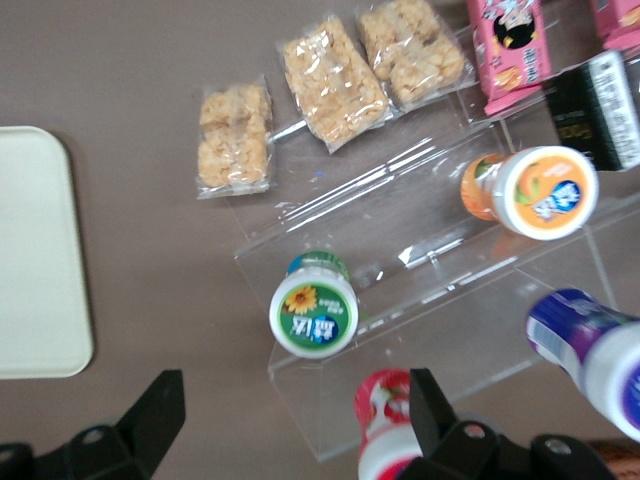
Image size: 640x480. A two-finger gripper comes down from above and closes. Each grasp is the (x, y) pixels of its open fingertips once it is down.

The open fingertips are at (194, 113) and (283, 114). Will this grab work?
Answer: Yes

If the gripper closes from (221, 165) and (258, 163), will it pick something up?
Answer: No

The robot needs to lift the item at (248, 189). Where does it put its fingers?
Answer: [[192, 141], [284, 136]]

